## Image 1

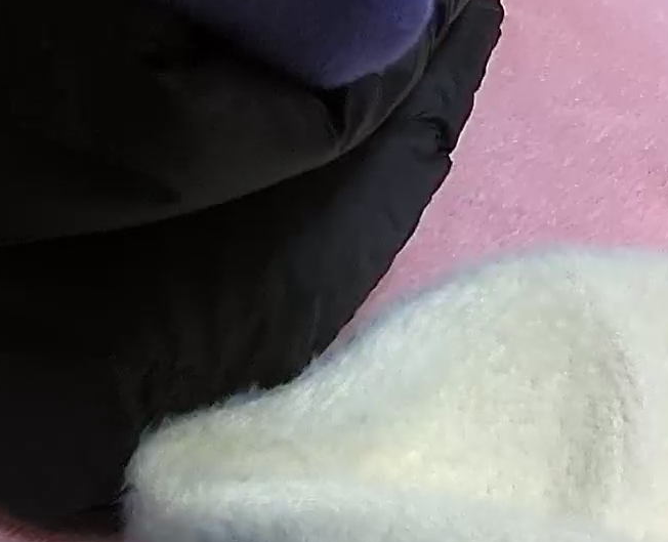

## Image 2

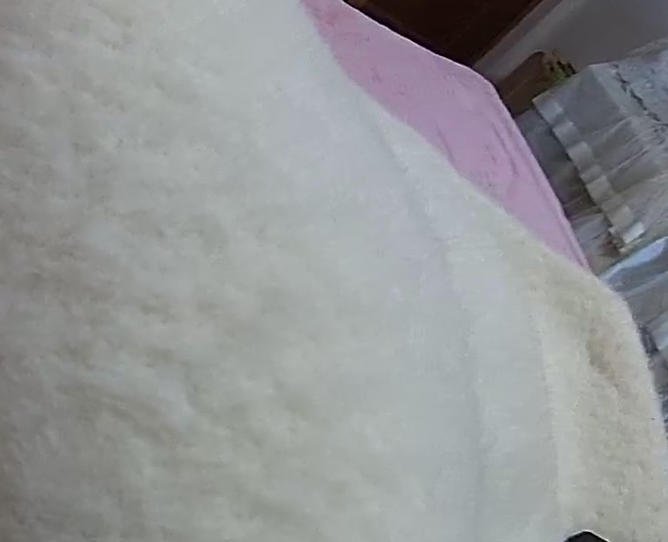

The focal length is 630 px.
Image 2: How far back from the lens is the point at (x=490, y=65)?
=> 2942 mm
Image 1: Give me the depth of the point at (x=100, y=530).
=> 97 mm
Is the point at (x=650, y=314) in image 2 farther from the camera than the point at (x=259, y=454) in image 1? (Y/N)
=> Y
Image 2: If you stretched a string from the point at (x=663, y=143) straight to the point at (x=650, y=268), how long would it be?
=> 447 mm
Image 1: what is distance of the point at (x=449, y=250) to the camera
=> 148 mm
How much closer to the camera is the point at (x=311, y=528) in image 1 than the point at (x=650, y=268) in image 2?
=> 1488 mm
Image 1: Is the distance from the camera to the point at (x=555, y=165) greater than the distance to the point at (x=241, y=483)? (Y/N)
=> Y
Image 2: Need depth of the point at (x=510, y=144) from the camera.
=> 1434 mm
